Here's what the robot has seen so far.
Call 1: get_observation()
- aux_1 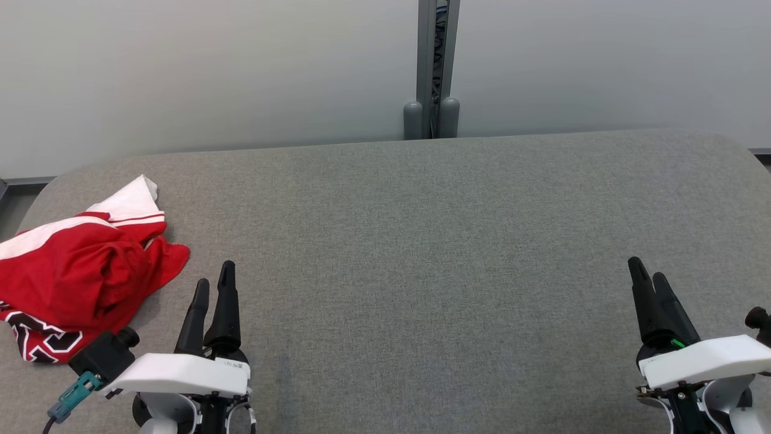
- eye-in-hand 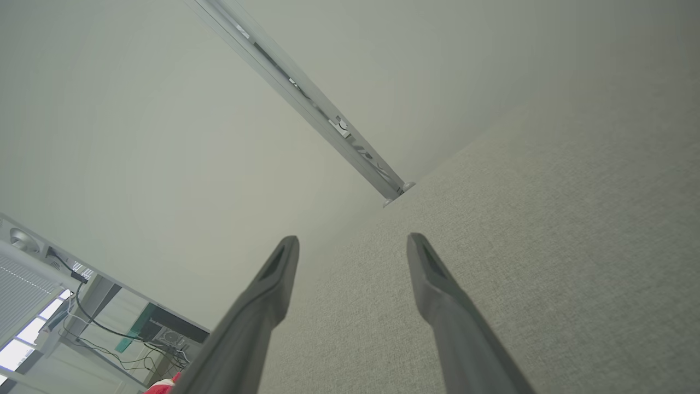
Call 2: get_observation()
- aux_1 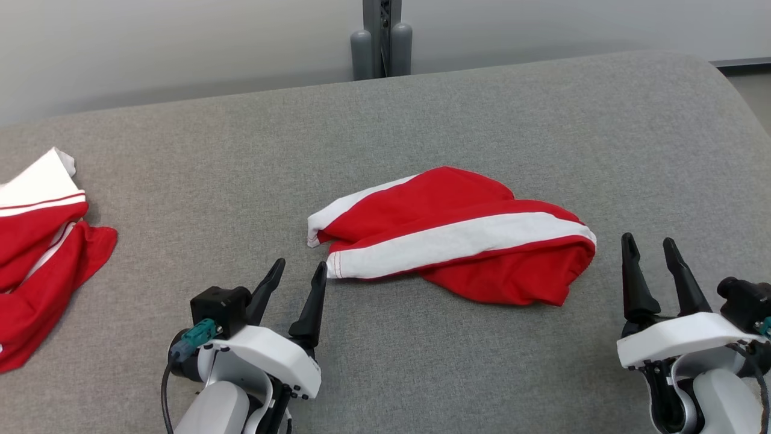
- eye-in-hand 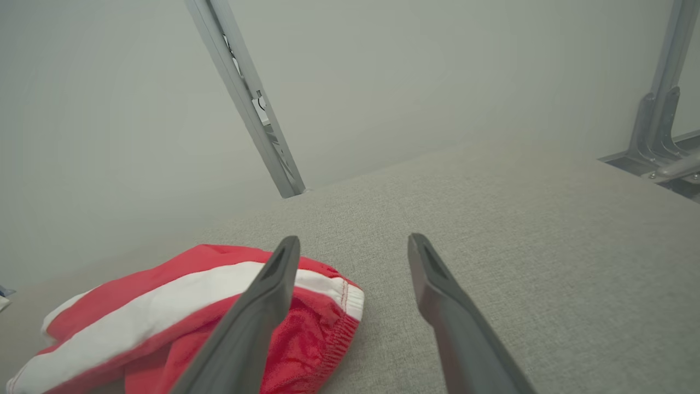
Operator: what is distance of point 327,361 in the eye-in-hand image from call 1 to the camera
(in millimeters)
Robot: 298 millimeters
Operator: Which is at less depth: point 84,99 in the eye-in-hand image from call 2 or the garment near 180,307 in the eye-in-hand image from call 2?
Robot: the garment near 180,307 in the eye-in-hand image from call 2
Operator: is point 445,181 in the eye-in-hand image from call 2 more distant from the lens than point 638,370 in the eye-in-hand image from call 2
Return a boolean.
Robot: true
